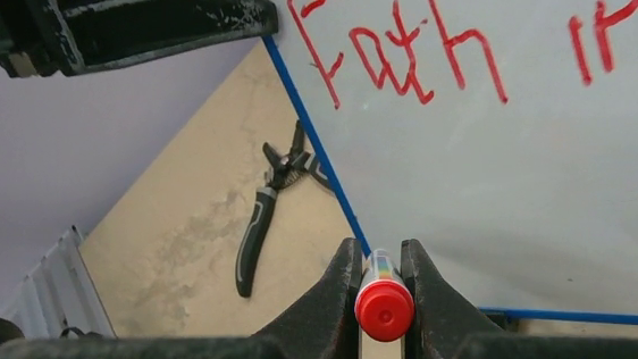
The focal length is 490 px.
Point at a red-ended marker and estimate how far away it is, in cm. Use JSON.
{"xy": [384, 298], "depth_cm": 9.5}
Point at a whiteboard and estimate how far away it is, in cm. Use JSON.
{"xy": [574, 82], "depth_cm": 18.0}
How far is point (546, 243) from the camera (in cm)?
22.7
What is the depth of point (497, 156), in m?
0.21
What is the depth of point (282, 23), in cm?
21.6
